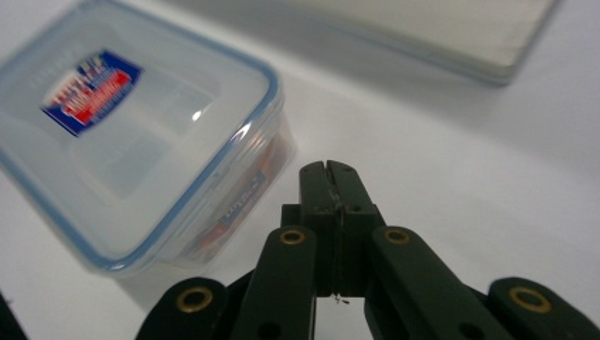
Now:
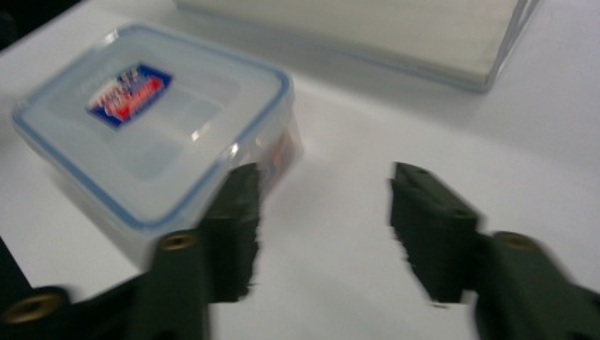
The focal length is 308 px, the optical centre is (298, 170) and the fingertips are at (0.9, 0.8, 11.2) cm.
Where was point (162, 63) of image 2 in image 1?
[129, 50]
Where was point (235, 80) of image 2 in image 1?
[215, 76]
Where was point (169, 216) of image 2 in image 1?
[138, 249]
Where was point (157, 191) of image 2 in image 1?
[125, 217]
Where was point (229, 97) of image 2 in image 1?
[209, 97]
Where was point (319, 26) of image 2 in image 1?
out of view
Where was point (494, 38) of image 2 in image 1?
[519, 21]
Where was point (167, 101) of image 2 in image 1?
[136, 100]
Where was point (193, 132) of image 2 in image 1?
[168, 139]
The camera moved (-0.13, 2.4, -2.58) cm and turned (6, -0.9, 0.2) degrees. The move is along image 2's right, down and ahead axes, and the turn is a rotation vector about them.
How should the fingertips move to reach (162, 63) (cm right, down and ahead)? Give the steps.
In image 1: (129, 50)
Lens distortion: small
With the camera's turn undone = (129, 50) rotated by (-6, 0.9, -0.2) degrees = (140, 87)
Parallax in y = 87 - 63 = 24 px
Pixels from centre = 87 - 170 = -83 px
Depth = (focal length * move down - pixels from centre * move ahead) / parallax = (308 * 2.4 - (-83) * (-2.58)) / 24 = (739.2 - 214.14) / 24 = 525.06 / 24 = 21.9 cm
Right of the camera ≈ -9.8 cm
Down from the camera ≈ -7.7 cm
From the fingertips = (right, down, depth) - fingertips = (-9.8, -7.7, 21.9) - (0.9, 0.8, 11.2) = (-10.7, -8.5, 10.7) cm
Would closing now pinch that exact spot? no
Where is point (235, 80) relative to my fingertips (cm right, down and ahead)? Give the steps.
In image 1: (215, 76)
Lens distortion: small
With the camera's turn undone = (215, 76) rotated by (-6, 0.9, -0.2) degrees = (222, 111)
Parallax in y = 111 - 80 = 31 px
Pixels from centre = 111 - 170 = -59 px
Depth = (focal length * move down - pixels from centre * move ahead) / parallax = (308 * 2.4 - (-59) * (-2.58)) / 31 = (739.2 - 152.22) / 31 = 586.98 / 31 = 18.9 cm
Right of the camera = (x - centre x) * depth / focal length = (235 - 298) * 18.9 / 308 = -3.9 cm
Down from the camera = (y - centre y) * depth / focal length = (80 - 170) * 18.9 / 308 = -5.5 cm
From the fingertips = (right, down, depth) - fingertips = (-3.9, -5.5, 18.9) - (0.9, 0.8, 11.2) = (-4.8, -6.3, 7.7) cm
Would closing now pinch that exact spot? no
